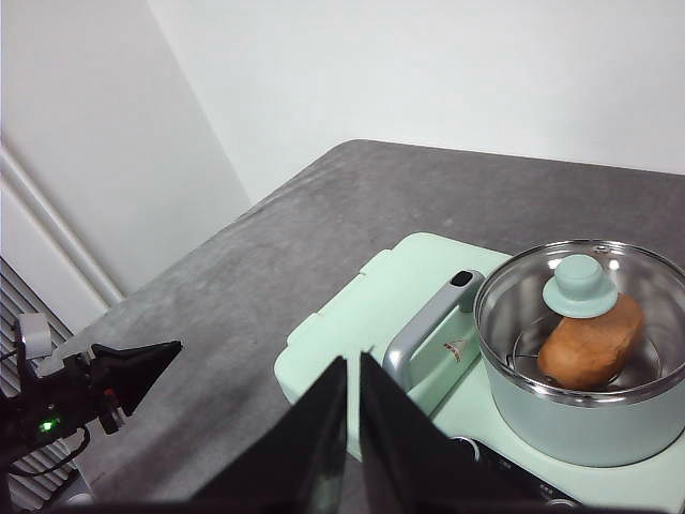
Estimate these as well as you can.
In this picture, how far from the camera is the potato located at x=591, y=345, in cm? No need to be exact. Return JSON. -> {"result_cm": 35}
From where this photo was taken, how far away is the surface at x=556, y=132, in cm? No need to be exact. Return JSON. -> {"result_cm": 78}
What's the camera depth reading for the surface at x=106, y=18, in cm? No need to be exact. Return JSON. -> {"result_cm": 132}
